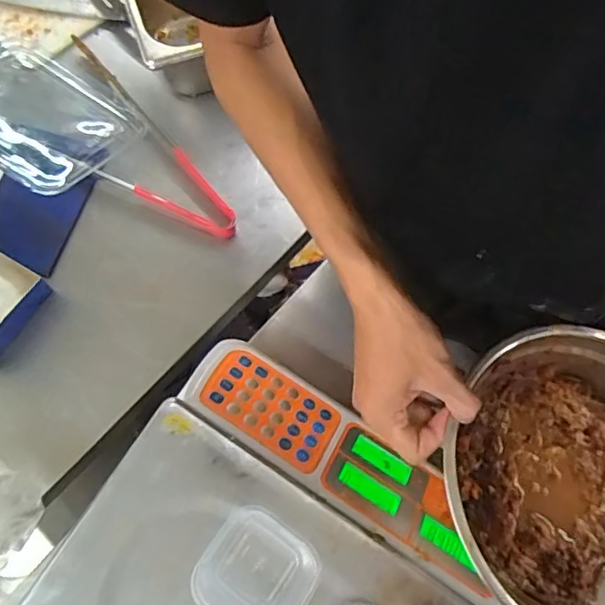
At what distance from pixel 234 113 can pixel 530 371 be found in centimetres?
34.3

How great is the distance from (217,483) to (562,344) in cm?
31.2

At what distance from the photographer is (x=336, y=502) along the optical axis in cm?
47.4

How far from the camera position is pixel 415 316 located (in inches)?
15.89

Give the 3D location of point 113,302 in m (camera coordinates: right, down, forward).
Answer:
(-0.217, -0.001, 0.630)

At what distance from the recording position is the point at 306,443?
0.505 meters

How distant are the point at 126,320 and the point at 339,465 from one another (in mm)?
287

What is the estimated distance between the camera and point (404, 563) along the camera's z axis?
46.5 cm

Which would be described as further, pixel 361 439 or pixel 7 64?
pixel 7 64

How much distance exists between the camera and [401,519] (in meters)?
0.493

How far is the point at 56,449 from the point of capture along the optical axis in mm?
563

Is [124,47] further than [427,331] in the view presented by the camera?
Yes

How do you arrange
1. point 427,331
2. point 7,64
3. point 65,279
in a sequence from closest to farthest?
point 427,331, point 65,279, point 7,64

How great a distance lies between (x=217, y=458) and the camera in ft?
1.523

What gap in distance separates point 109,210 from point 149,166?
0.235 feet

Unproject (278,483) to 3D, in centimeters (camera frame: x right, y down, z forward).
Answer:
(-2.0, 14.4, 45.8)

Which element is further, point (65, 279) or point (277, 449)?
point (65, 279)

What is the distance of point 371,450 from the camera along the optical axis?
1.713ft

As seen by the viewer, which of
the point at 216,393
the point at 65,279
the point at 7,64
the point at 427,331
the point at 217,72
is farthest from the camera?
the point at 7,64

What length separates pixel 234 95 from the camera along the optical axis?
449 mm

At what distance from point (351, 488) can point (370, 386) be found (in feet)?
0.415

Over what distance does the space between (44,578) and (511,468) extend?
1.254 feet

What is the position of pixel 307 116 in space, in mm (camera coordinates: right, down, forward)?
(3, -145, 430)
